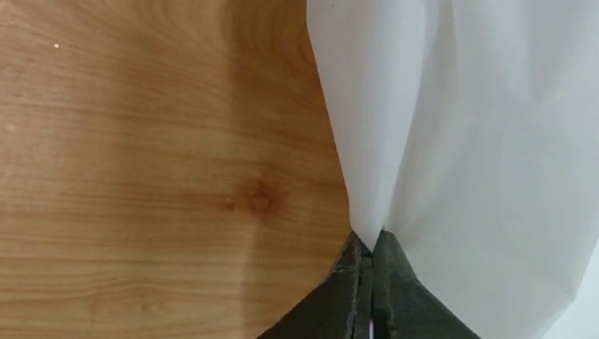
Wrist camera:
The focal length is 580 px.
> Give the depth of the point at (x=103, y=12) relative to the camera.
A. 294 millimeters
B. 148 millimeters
B
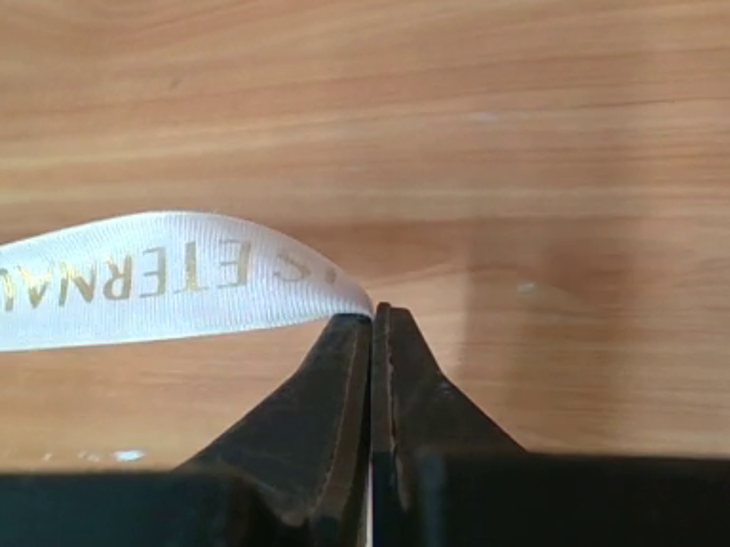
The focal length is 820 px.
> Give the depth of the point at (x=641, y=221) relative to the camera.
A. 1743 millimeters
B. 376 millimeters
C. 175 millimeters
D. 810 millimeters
C
